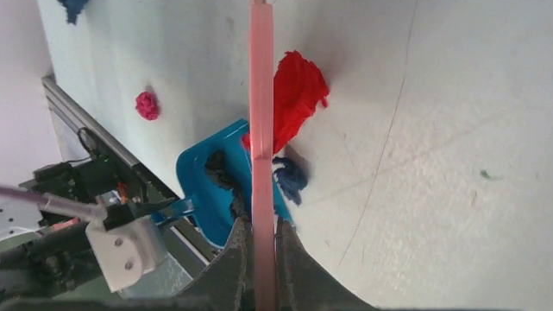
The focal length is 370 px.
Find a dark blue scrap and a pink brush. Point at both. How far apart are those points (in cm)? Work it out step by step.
Dark blue scrap: at (291, 178), depth ≈ 33.5 cm
Pink brush: at (260, 104), depth ≈ 15.0 cm
Difference in the image plane ≈ 3.5 cm
Depth difference = 33.5 − 15.0 = 18.5 cm
Distance = √(difference in the image plane² + depth difference²) = √(3.5² + 18.5²) = 18.8 cm
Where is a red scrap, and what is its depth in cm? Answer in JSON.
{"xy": [298, 87], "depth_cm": 26.9}
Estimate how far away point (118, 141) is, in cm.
61.7
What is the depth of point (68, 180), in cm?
58.6
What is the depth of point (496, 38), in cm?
19.3
